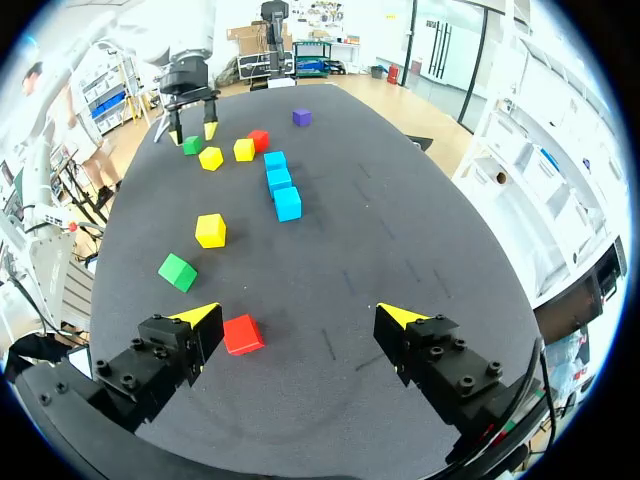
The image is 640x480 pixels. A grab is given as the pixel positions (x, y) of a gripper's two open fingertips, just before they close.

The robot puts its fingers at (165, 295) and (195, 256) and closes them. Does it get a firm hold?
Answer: Yes

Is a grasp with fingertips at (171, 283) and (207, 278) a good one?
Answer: No

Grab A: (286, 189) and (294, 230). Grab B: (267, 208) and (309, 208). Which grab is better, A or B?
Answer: B

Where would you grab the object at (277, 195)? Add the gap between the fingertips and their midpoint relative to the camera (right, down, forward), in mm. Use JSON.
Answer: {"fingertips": [[269, 212], [307, 205]], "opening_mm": 51, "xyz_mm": [-24, -32, 279]}

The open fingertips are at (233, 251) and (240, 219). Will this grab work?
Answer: No

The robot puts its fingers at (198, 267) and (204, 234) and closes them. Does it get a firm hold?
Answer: No

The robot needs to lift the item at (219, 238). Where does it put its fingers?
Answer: [[193, 238], [236, 233]]

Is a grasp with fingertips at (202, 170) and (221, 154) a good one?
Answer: Yes

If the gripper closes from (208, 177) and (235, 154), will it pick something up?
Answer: No

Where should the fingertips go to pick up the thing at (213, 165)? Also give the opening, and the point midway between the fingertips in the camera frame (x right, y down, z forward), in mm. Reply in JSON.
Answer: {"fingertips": [[195, 172], [228, 152]], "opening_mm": 73, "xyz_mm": [-171, -128, 344]}

